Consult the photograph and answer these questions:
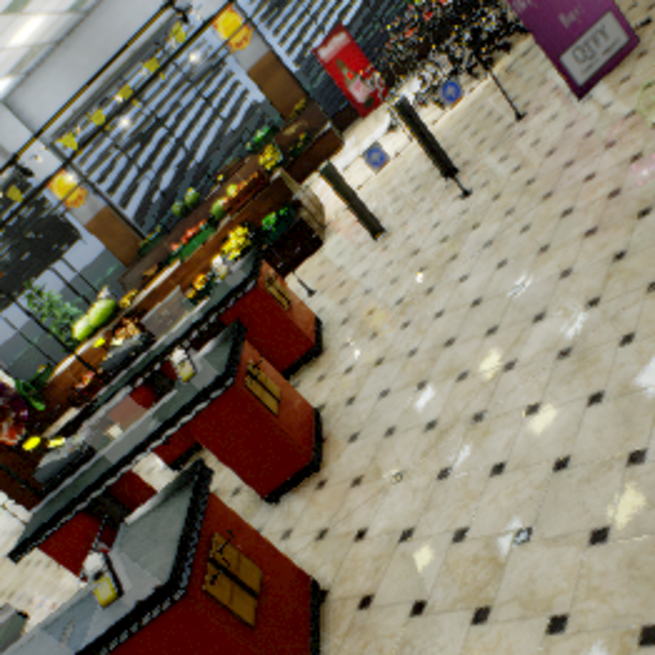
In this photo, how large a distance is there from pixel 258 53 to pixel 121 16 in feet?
9.36

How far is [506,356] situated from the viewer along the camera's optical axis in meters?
5.07

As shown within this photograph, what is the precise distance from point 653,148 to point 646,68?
1.92m

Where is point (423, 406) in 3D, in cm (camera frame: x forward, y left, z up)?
(536, -66, -55)

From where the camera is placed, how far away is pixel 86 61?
19.2 m

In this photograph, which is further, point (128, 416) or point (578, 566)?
point (128, 416)

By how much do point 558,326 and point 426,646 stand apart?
2283 millimetres

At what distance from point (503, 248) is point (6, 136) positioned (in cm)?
1559

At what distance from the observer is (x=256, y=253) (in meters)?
8.22

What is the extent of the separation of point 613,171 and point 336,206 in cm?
734

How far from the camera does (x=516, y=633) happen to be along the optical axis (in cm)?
305

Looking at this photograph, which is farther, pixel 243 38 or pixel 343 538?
pixel 243 38

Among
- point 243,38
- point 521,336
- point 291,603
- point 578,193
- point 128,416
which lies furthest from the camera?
point 243,38

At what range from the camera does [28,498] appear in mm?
11302

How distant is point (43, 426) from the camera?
13.5 metres

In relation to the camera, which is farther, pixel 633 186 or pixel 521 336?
pixel 633 186

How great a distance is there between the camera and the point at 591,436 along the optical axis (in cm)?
375

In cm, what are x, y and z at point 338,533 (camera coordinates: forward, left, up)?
(482, -8, -129)

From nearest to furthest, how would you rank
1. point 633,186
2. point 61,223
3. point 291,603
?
point 291,603, point 633,186, point 61,223

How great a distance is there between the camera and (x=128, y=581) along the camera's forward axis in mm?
3810

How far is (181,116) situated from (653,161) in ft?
49.1

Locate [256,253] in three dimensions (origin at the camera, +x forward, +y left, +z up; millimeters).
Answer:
(8219, 640, 639)

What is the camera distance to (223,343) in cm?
644
